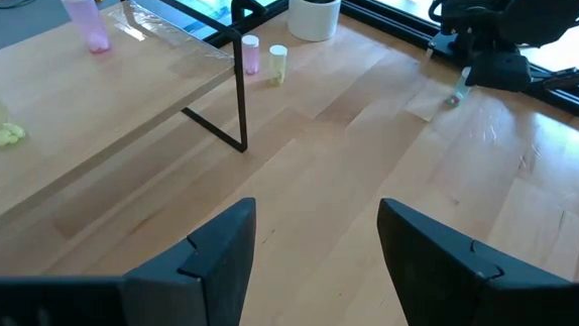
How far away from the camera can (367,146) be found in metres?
0.480

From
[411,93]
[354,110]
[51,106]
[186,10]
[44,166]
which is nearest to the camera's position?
[44,166]

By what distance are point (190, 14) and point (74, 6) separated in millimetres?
106

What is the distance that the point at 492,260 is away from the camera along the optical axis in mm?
64

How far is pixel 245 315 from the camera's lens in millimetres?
329

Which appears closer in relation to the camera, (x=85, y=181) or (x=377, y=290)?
(x=377, y=290)

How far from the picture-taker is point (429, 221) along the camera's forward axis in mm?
86

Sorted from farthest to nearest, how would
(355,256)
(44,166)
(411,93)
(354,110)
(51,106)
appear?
(411,93) > (354,110) > (355,256) > (51,106) > (44,166)

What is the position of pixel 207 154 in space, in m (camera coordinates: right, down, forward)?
(-0.114, -0.011, 0.452)

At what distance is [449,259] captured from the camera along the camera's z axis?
6.5cm

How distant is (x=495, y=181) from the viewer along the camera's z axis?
45.6cm

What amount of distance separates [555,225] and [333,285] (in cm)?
30.4

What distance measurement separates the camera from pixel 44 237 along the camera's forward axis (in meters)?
0.363

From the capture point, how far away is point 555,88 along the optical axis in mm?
546

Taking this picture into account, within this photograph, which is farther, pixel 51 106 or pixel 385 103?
pixel 385 103

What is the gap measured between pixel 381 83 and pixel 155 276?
56.9 cm

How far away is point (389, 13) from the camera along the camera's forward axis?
69.6 cm

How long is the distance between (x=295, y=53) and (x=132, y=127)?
40.3 centimetres

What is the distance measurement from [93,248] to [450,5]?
0.552 m

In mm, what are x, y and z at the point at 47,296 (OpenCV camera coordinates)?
(-27, 15, 36)

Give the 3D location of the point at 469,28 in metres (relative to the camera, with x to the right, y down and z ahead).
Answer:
(0.244, -0.182, 0.441)

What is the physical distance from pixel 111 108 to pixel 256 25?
451mm
